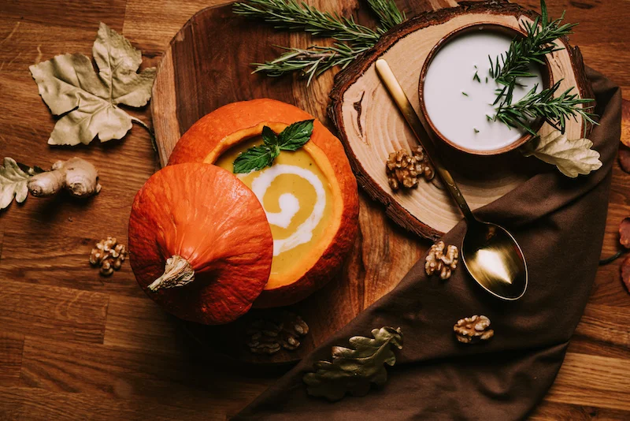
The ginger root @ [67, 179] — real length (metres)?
0.053 metres
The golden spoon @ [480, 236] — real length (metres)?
0.203 metres
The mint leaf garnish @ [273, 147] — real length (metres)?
0.064 metres
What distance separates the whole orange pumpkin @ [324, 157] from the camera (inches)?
20.5 inches
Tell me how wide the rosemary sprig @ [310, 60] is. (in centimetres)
2.7 centimetres
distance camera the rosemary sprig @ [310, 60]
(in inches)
22.5 inches
